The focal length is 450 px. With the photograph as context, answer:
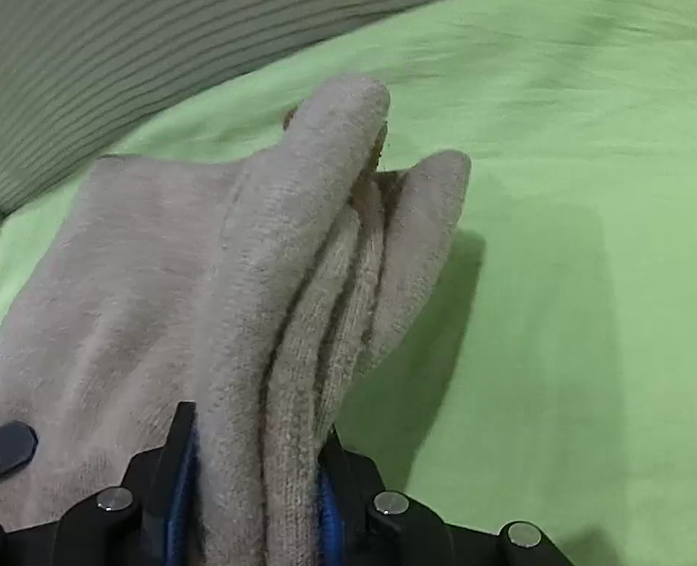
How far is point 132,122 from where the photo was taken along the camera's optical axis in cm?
33.9

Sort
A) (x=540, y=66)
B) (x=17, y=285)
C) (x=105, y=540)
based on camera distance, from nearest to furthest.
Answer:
1. (x=105, y=540)
2. (x=540, y=66)
3. (x=17, y=285)

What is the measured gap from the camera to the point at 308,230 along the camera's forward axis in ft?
0.381

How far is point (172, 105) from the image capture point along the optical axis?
31.9 centimetres

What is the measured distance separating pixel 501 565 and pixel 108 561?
0.067 metres

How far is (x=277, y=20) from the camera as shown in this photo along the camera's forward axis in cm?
25.8

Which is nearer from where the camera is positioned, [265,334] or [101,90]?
[265,334]

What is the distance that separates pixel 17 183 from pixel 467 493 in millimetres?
530

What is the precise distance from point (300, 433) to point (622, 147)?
166 mm

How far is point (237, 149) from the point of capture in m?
0.269

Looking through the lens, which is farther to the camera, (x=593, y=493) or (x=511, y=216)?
(x=511, y=216)

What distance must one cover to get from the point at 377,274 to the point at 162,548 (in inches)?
3.67

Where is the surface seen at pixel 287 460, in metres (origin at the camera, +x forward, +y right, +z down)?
(0.091, -0.012, 0.038)

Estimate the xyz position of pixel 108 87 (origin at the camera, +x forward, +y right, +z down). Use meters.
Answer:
(0.304, -0.183, -0.161)

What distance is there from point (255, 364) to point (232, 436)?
0.68 inches

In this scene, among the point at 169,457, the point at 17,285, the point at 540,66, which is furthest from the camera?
the point at 17,285

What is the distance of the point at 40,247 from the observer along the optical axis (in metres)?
0.383

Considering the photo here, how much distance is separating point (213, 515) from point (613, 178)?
177 millimetres

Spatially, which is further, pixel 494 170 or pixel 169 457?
pixel 494 170

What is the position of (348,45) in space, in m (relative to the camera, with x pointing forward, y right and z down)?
(0.245, 0.006, -0.141)

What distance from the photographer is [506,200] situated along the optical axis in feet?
0.574

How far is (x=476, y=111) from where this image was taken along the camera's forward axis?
7.74 inches

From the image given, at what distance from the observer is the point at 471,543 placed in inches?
2.91
